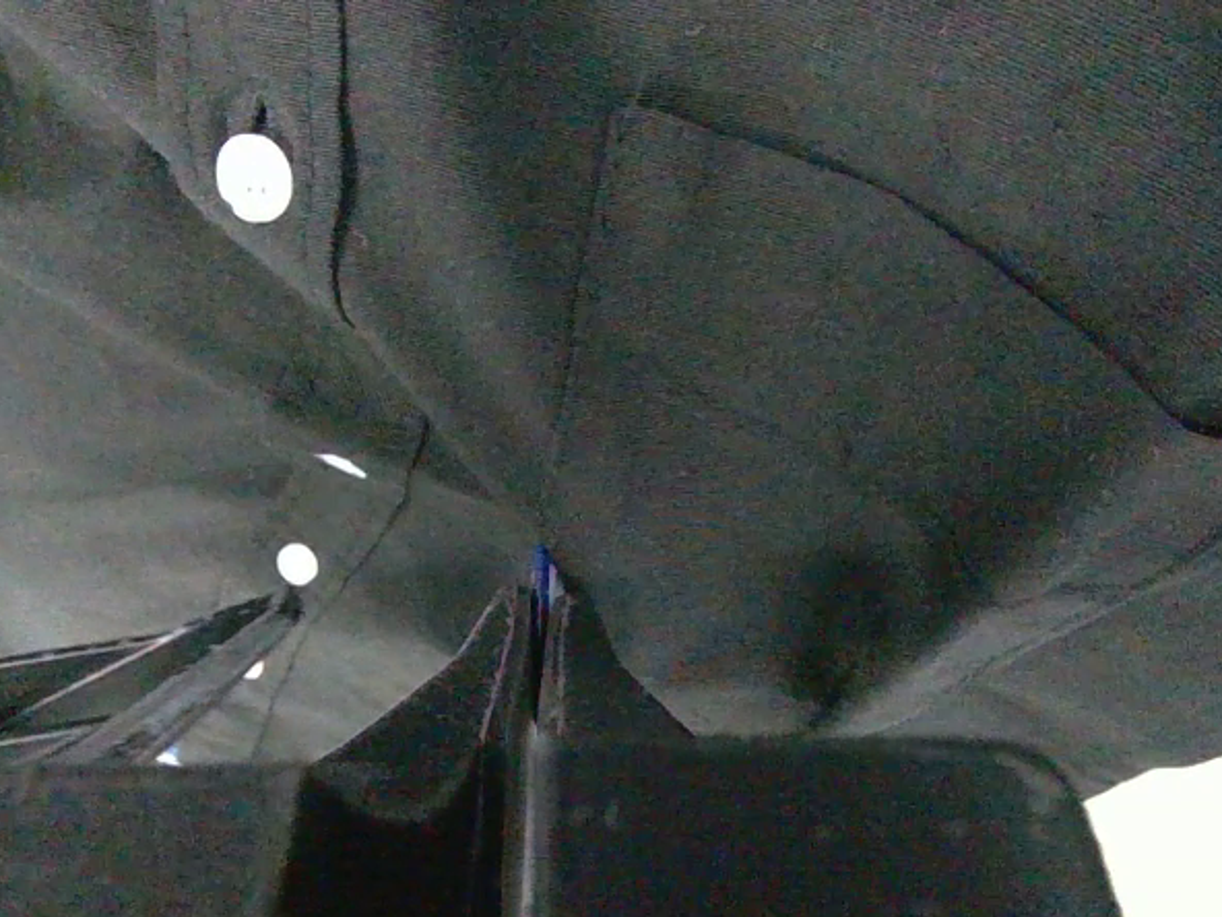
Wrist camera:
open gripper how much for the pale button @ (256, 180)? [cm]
roughly 1.2 cm

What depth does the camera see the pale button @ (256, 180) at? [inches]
Close to 5.4 in.

